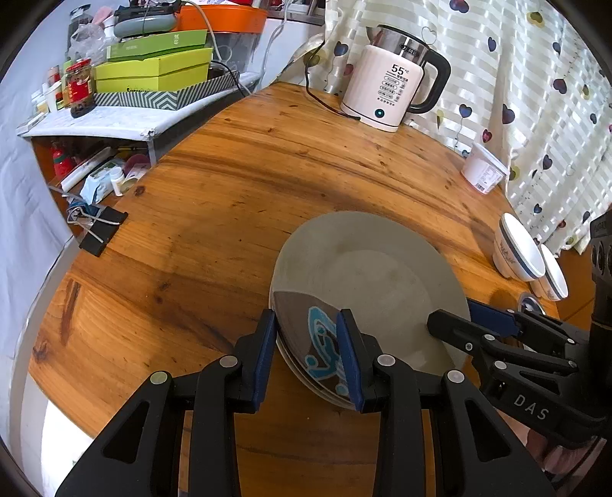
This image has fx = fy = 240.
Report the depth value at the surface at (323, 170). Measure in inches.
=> 10.6 in
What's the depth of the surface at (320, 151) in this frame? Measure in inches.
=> 11.7 in
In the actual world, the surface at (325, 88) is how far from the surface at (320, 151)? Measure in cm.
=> 40.9 cm
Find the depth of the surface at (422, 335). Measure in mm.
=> 141 mm
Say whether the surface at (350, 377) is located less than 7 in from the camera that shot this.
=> yes
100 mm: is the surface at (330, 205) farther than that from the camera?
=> yes
